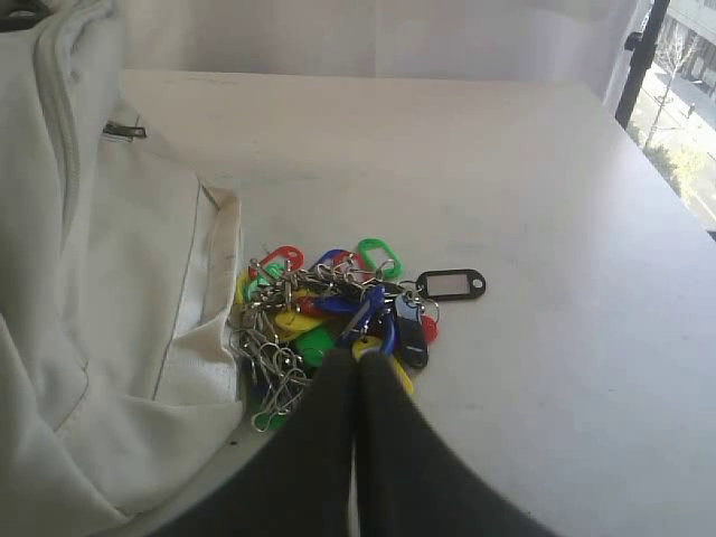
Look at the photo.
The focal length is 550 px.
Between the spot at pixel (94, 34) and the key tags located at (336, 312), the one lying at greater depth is the key tags located at (336, 312).
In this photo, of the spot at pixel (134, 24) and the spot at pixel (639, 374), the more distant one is the spot at pixel (134, 24).
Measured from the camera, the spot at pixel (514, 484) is 0.270 metres away.
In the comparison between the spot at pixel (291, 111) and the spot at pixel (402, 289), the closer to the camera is the spot at pixel (402, 289).
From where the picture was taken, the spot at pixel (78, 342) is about 0.249 metres away.
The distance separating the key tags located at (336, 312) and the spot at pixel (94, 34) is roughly 0.196 metres.
